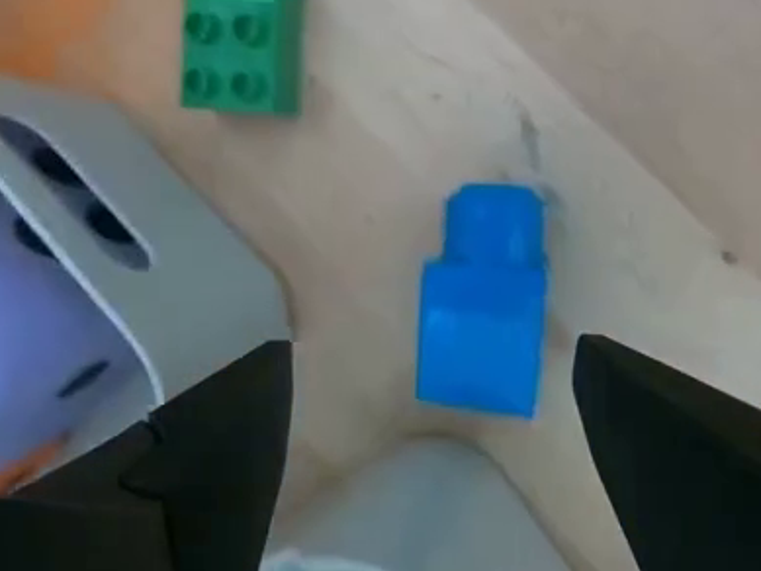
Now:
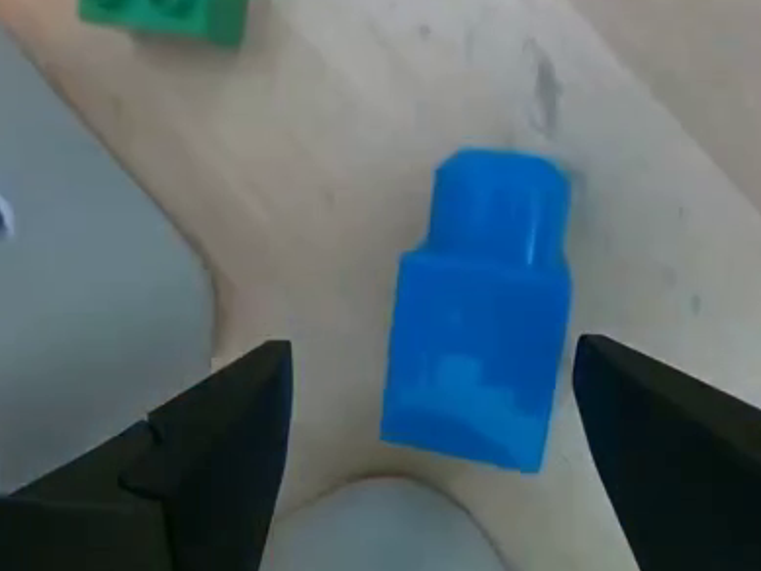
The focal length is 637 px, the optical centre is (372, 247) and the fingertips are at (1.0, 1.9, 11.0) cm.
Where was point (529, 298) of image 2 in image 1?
[516, 289]
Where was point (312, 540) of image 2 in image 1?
[373, 491]
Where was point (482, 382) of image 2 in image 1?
[488, 353]
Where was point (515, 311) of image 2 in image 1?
[506, 299]
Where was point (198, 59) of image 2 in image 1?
[267, 128]
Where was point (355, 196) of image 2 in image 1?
[387, 219]
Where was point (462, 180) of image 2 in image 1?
[466, 208]
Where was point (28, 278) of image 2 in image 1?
[169, 295]
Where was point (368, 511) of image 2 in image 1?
[413, 465]
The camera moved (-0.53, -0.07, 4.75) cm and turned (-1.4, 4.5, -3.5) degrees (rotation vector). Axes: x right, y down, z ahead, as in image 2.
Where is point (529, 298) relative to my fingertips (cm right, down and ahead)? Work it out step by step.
Match in image 1: (516, 289)
Lens distortion: small
Corrected for the turn = (516, 289) rotated by (1.4, -4.5, 3.5) degrees = (462, 280)
Disparity in x = 462 - 529 = -67 px
Pixels from centre = 462 - 372 = 90 px
Depth = (focal length * move right - pixels from centre * move ahead) / disparity = (637 * (-0.53) - 90 * 4.75) / (-67) = (-337.61 - 427.5) / (-67) = -765.11 / (-67) = 11.4 cm
Right of the camera = (x - centre x) * depth / focal length = (529 - 372) * 11.4 / 637 = 2.8 cm
Down from the camera = (y - centre y) * depth / focal length = (298 - 247) * 11.4 / 637 = 0.9 cm
From the fingertips = (right, down, depth) - fingertips = (2.8, 0.9, 11.4) - (1.0, 1.9, 11.0) = (1.8, -1.0, 0.4) cm
Would the fingertips close on that exact spot? maybe
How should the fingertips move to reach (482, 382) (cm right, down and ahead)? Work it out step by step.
Match in image 1: (488, 353)
Lens distortion: small
Corrected for the turn = (488, 353) rotated by (1.4, -4.5, 3.5) degrees = (431, 341)
Disparity in x = 431 - 482 = -51 px
Pixels from centre = 431 - 372 = 59 px
Depth = (focal length * move right - pixels from centre * move ahead) / disparity = (637 * (-0.53) - 59 * 4.75) / (-51) = (-337.61 - 280.25) / (-51) = -617.86 / (-51) = 12.1 cm
Right of the camera = (x - centre x) * depth / focal length = (482 - 372) * 12.1 / 637 = 2.1 cm
Down from the camera = (y - centre y) * depth / focal length = (382 - 247) * 12.1 / 637 = 2.6 cm
From the fingertips = (right, down, depth) - fingertips = (2.1, 2.6, 12.1) - (1.0, 1.9, 11.0) = (1.1, 0.7, 1.1) cm
Would the fingertips close on that exact spot? maybe
